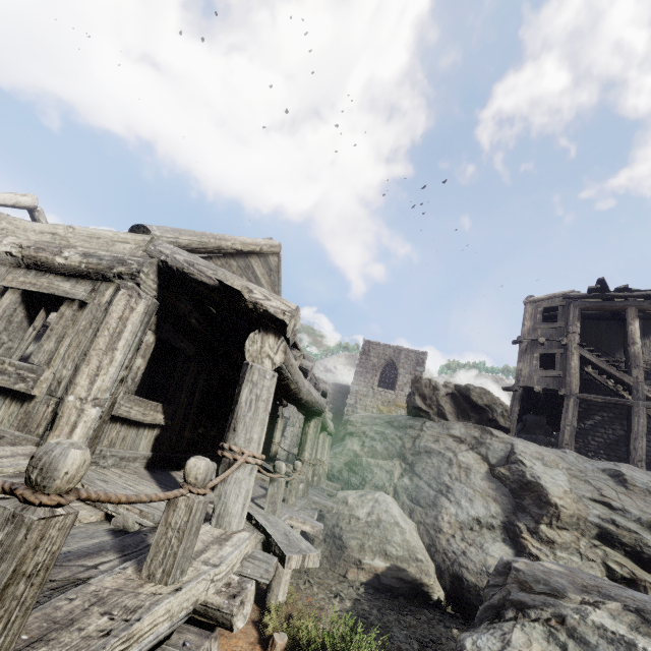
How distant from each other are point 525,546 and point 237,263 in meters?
10.7

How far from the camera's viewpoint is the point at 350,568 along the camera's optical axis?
30.0ft

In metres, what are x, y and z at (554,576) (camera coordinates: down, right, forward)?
(3.76, 3.44, 4.88)

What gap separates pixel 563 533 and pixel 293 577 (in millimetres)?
7441

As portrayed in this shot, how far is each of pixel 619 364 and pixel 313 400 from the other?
18458 mm

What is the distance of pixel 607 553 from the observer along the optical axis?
340 inches

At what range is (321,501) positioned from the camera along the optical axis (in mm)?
7340

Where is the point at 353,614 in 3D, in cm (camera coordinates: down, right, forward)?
(653, 63, 734)

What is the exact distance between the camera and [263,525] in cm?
401

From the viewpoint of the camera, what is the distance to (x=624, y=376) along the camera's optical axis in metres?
14.7

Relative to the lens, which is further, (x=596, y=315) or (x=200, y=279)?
(x=596, y=315)

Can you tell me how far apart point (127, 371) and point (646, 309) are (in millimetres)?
21168

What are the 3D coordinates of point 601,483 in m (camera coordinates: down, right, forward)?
(4.97, 8.68, 10.23)

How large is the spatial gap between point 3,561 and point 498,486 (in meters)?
12.3

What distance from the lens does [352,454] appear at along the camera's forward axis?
14859 millimetres

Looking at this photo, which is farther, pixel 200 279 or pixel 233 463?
pixel 200 279

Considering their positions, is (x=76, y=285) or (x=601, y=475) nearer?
(x=76, y=285)

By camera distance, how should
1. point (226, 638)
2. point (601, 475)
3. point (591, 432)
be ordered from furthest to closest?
point (591, 432) > point (601, 475) > point (226, 638)

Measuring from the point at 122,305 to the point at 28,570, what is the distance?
11.5 feet

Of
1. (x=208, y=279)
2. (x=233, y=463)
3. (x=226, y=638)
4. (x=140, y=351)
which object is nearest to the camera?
(x=233, y=463)

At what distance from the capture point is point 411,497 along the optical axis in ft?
38.2

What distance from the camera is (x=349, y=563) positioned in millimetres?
9242

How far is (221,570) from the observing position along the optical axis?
2402 millimetres
